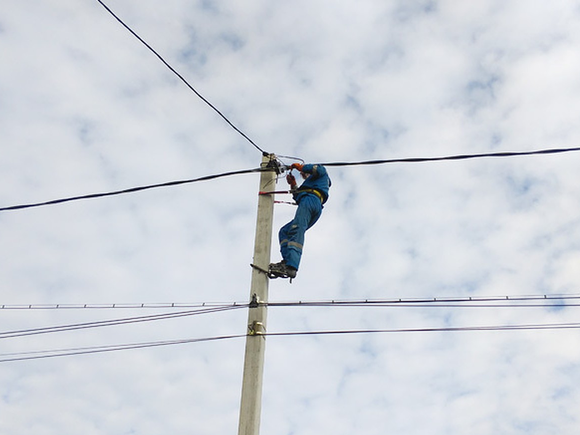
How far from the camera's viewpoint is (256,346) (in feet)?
19.0

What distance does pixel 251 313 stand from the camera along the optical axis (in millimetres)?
5999

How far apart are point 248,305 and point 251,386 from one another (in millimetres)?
811

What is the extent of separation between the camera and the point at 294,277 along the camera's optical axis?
6.66 metres

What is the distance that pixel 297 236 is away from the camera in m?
7.08

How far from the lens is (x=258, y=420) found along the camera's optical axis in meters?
5.54

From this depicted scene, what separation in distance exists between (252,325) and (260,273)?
0.58m

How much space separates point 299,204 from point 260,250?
1211 millimetres

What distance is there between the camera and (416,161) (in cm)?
684

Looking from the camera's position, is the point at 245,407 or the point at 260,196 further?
the point at 260,196

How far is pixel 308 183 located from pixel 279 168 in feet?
2.14

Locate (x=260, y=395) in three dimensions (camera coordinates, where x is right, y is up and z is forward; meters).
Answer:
(-0.26, -1.55, 5.64)

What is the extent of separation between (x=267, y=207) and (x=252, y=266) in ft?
2.27

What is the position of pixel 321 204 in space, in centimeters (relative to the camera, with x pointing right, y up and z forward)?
(38, 16, 774)

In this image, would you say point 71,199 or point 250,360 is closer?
point 250,360

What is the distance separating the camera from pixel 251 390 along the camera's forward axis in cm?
559

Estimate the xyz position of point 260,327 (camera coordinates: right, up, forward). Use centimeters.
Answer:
(-27, -100, 590)

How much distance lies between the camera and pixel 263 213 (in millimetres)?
6642

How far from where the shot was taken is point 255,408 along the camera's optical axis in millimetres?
5492

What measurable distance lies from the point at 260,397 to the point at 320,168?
3017 millimetres

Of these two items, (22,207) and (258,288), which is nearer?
(258,288)
